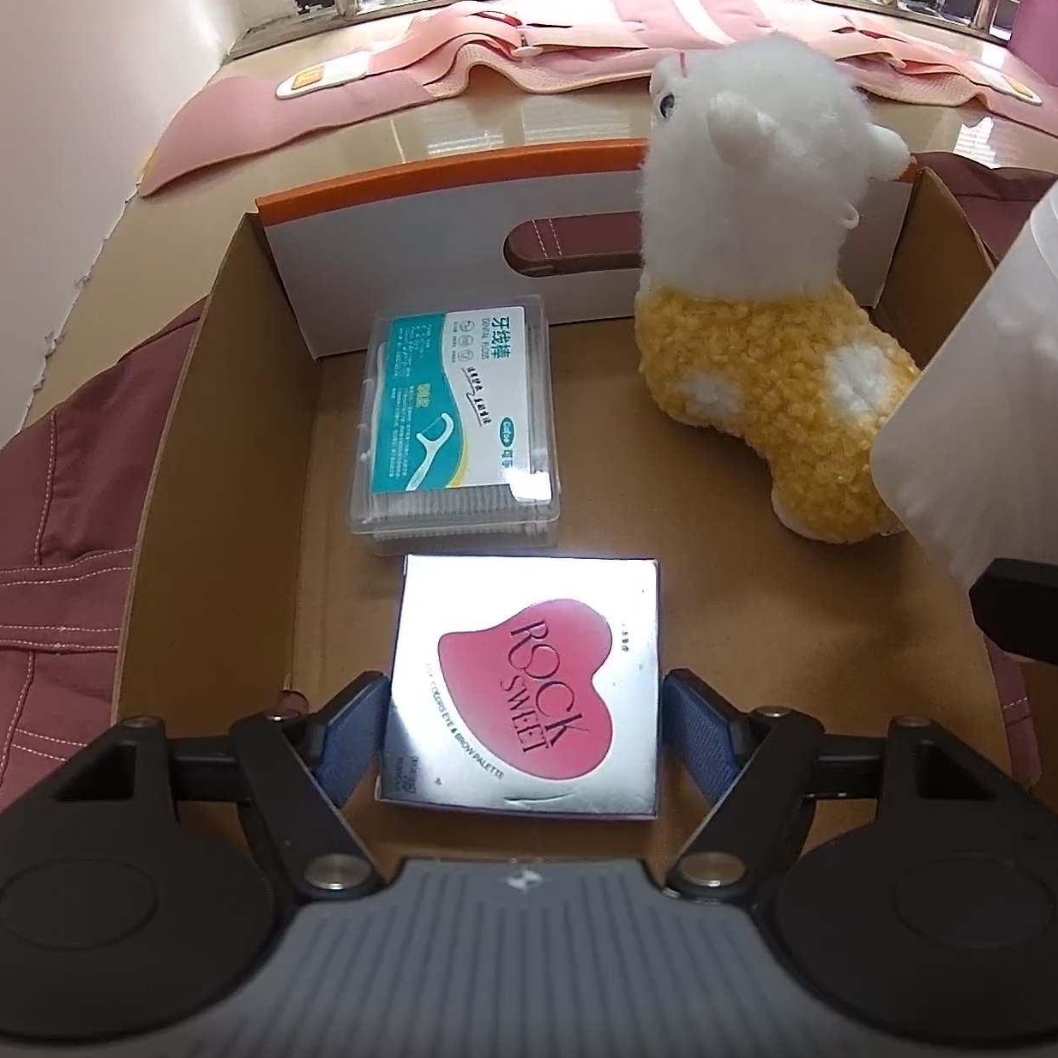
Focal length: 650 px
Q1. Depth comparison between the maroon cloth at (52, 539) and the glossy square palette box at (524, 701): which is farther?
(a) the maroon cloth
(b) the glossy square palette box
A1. (a)

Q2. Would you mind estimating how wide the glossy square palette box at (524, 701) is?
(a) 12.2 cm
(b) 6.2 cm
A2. (b)

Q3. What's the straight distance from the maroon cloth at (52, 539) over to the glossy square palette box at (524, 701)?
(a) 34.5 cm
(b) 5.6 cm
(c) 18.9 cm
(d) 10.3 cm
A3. (c)

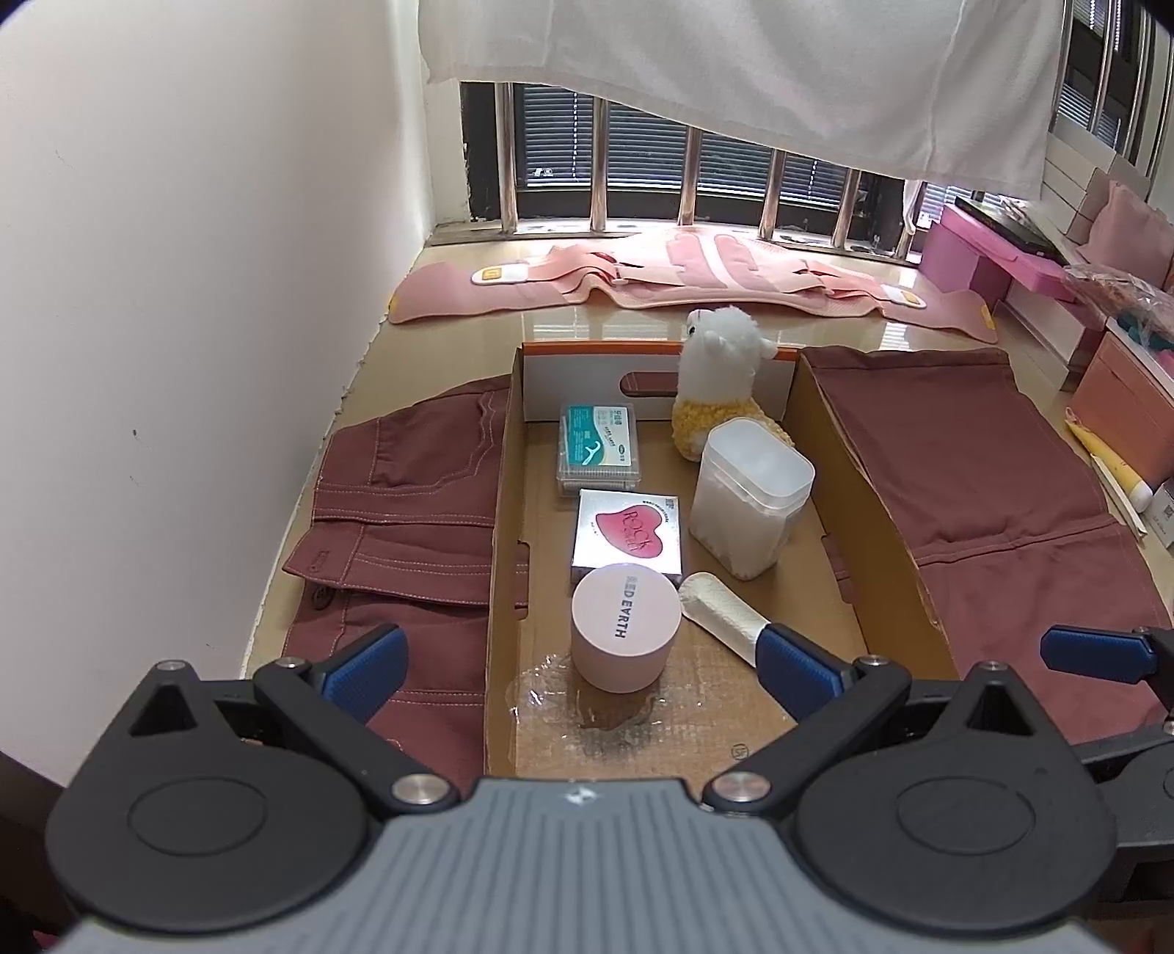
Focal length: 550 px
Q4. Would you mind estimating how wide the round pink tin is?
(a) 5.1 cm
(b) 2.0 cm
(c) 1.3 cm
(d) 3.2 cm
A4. (a)

